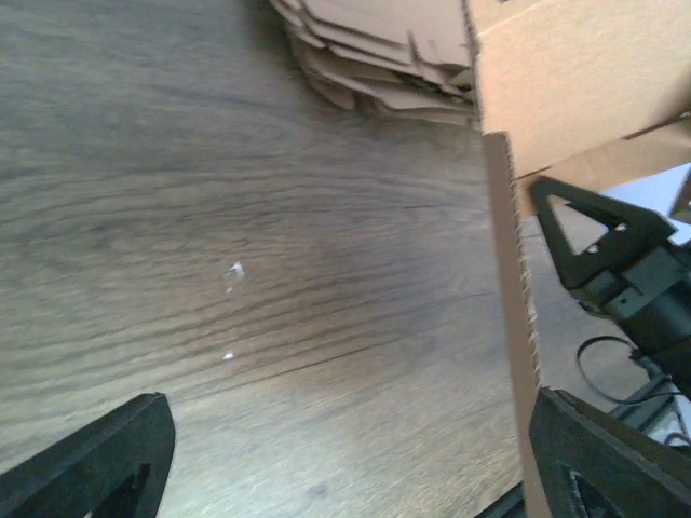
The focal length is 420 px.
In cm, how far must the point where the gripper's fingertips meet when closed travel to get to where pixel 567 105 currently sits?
19.8

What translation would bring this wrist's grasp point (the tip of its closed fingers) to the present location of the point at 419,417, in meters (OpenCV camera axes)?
(0.062, 0.104, 0.284)

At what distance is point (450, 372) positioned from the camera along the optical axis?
41.3 centimetres

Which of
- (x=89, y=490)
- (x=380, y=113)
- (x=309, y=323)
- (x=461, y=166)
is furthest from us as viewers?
(x=461, y=166)

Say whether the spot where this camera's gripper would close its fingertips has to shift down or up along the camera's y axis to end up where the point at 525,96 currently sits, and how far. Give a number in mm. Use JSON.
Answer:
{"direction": "up", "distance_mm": 111}

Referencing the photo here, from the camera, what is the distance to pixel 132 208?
28.3 cm

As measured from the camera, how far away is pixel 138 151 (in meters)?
0.295

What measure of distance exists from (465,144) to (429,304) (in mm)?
223

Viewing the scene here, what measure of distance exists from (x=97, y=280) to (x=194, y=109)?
0.150 metres

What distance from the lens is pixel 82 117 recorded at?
0.279 metres

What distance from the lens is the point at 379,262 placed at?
0.395 meters

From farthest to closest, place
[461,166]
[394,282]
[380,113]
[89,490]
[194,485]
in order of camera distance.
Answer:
[461,166] > [380,113] > [394,282] > [194,485] > [89,490]

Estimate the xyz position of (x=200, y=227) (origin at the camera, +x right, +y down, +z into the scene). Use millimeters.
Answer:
(-109, -26, 307)

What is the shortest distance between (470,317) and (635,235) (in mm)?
209

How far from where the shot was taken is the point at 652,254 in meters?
0.241

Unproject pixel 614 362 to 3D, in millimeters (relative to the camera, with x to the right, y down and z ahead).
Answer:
(380, 143, 601)

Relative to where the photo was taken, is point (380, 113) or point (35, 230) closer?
point (35, 230)

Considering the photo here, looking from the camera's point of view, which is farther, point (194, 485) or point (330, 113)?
point (330, 113)

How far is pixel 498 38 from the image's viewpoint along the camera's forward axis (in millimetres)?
144

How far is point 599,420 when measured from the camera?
75 mm

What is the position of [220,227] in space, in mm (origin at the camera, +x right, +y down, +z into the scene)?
(-96, -27, 316)

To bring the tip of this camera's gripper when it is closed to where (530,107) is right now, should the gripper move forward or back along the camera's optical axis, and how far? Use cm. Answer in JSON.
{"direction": "forward", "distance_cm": 11.0}

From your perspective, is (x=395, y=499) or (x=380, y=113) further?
(x=380, y=113)

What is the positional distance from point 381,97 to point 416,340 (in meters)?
0.238

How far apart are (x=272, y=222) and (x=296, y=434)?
0.163 m

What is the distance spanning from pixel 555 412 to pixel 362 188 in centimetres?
33.9

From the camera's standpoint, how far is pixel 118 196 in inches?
11.03
